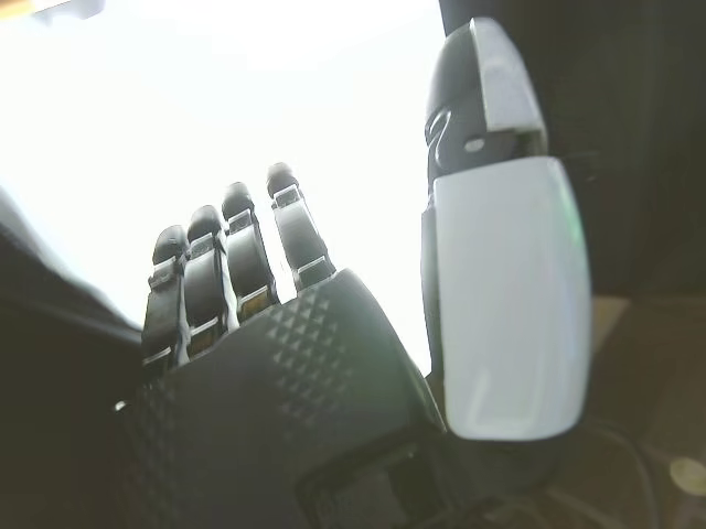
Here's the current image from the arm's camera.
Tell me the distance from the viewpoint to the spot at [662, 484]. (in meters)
Maybe 1.645 m.

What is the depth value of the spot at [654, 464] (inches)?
About 67.3 in.

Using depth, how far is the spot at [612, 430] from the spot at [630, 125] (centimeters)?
It's about 179.1 cm.

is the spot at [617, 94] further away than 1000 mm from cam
no

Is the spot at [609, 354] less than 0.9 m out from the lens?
no

